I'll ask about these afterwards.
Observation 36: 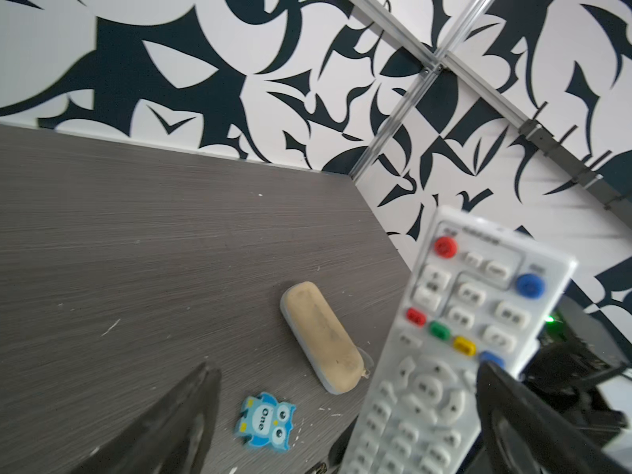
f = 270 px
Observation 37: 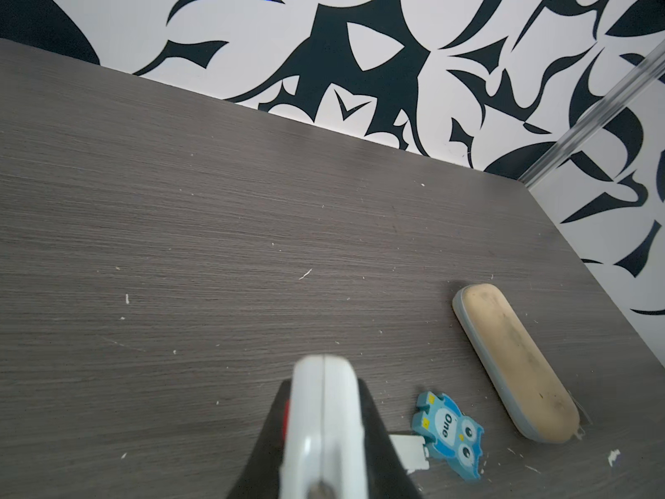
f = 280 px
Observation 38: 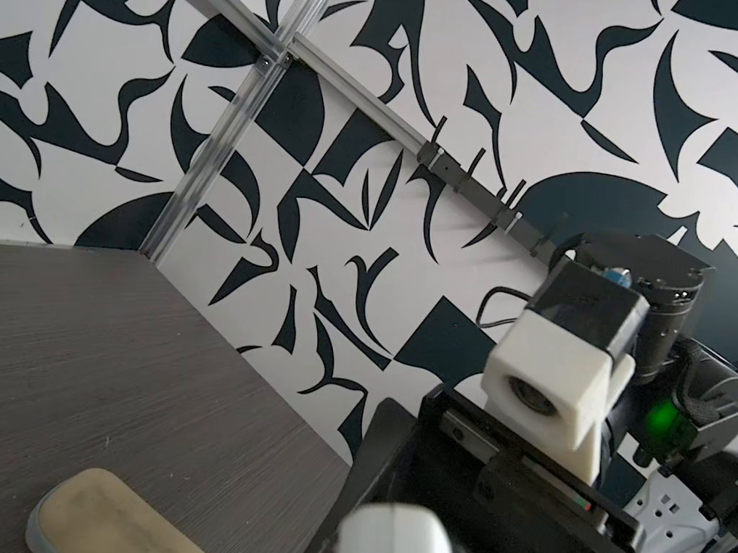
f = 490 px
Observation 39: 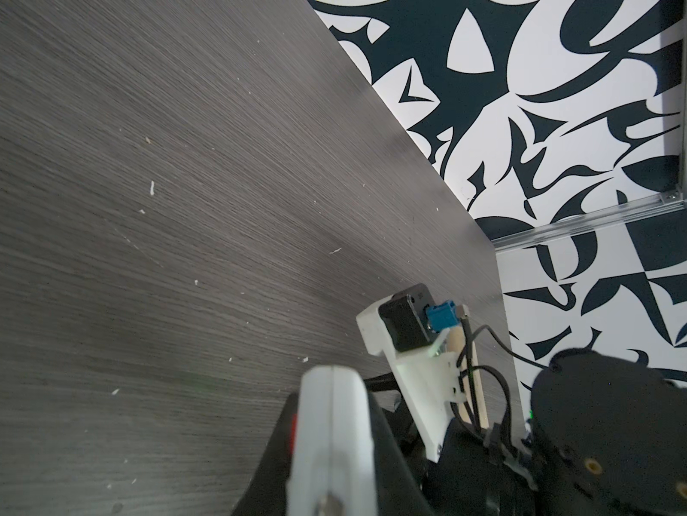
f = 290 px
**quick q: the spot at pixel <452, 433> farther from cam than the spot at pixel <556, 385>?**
Yes.

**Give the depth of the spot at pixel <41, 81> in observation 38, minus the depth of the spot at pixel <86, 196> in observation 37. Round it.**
32 cm.

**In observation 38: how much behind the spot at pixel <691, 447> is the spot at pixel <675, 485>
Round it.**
18 cm.

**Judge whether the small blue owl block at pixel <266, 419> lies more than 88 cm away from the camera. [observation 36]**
No.

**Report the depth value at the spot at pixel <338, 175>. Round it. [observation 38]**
86 cm.

